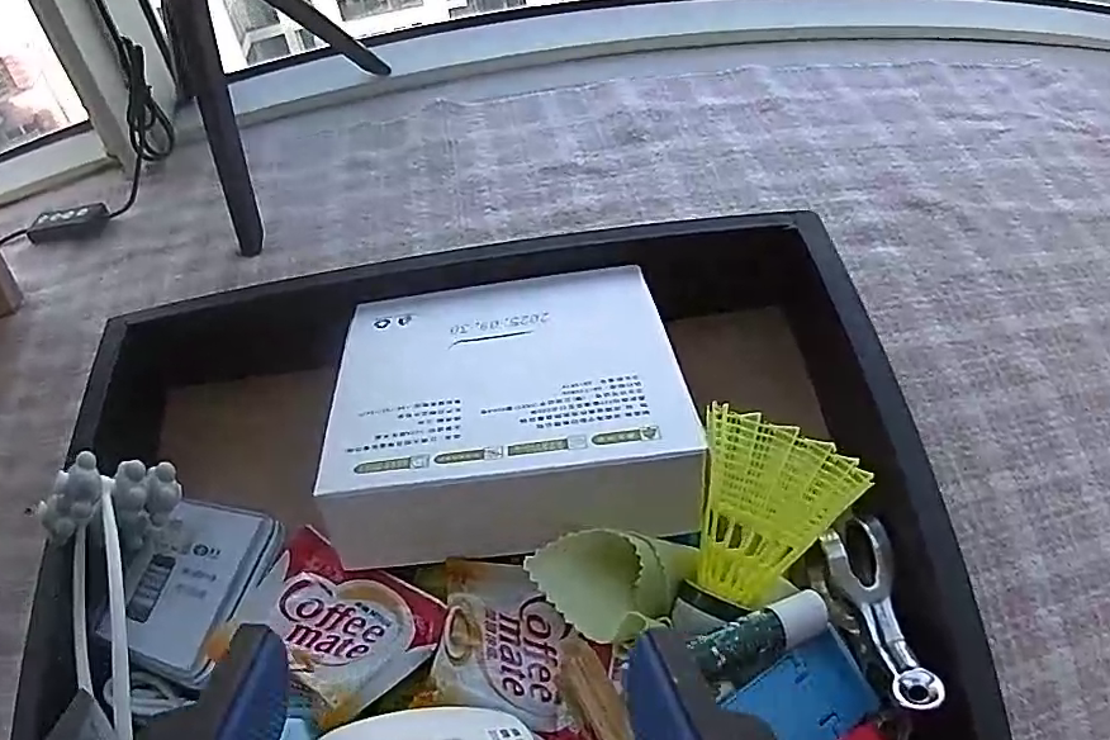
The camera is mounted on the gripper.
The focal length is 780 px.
**Question:** I want to know how far the yellow shuttlecock near (779,483) is from the camera. I need it in cm.
**Answer:** 22.2 cm

**Question:** what's the real distance the white box near (498,421) to the yellow shuttlecock near (779,483)
I need it in cm.
**Answer:** 9.0 cm

**Question:** I'm wondering whether the white box near (498,421) is less wide than 25 cm.
**Answer:** Yes

**Question:** Distance of the white box near (498,421) from the lens in cm?
**Answer:** 24.7 cm

**Question:** how far away is the dark storage box near (758,300) from the camera in this shot
I need it in cm.
**Answer:** 32.6 cm

